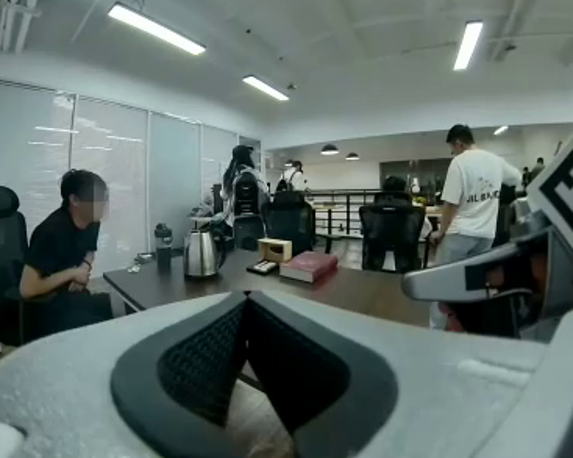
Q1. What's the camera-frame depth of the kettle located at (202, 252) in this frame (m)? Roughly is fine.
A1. I'd estimate 1.0 meters.

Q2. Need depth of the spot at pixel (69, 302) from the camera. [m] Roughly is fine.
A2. Approximately 0.8 meters.

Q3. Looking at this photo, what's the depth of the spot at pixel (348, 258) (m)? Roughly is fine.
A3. About 3.8 meters.

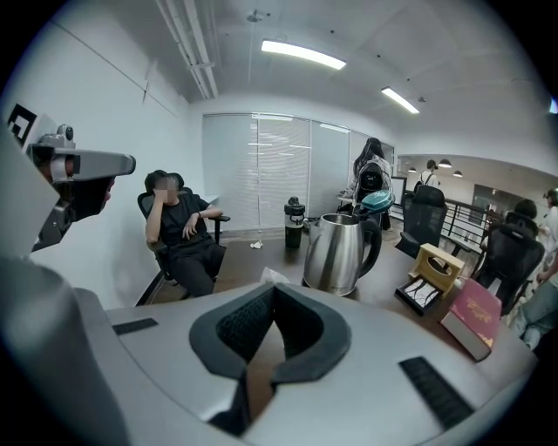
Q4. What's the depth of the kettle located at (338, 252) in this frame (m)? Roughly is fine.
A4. I'd estimate 0.3 meters.

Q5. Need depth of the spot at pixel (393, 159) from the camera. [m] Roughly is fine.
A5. Approximately 3.2 meters.

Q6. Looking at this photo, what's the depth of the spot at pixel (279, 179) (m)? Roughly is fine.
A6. About 2.7 meters.

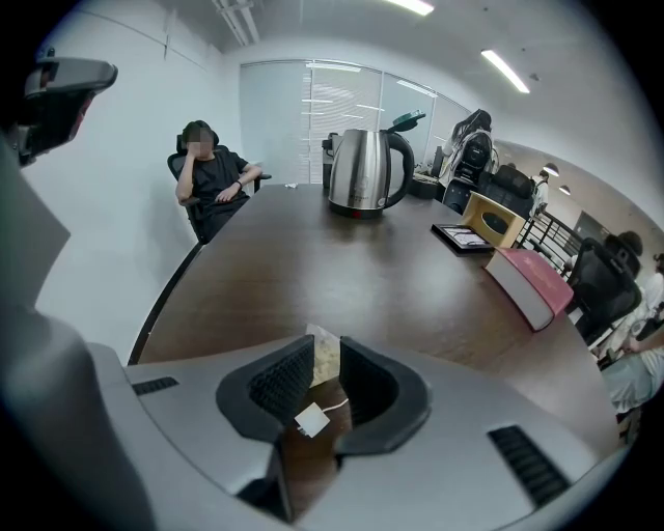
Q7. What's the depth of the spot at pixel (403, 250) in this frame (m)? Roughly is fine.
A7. I'd estimate 0.3 meters.

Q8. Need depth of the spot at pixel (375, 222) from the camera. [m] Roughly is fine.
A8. Approximately 0.4 meters.

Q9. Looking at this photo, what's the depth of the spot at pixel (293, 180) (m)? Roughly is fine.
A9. About 2.5 meters.

